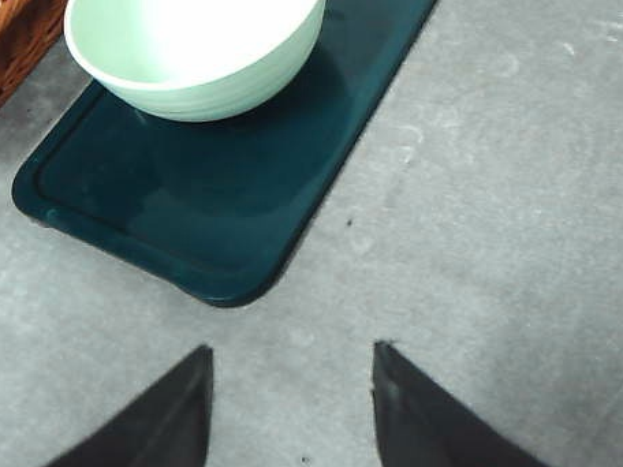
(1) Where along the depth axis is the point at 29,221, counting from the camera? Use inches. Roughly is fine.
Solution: Depth: 13 inches.
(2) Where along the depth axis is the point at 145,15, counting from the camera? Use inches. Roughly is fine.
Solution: Depth: 13 inches.
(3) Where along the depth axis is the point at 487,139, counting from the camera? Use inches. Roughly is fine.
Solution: Depth: 12 inches.
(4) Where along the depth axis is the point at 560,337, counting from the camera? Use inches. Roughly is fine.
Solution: Depth: 10 inches.
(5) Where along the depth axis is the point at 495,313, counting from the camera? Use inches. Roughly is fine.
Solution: Depth: 10 inches.
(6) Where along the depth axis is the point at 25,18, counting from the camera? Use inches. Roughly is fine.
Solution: Depth: 14 inches.
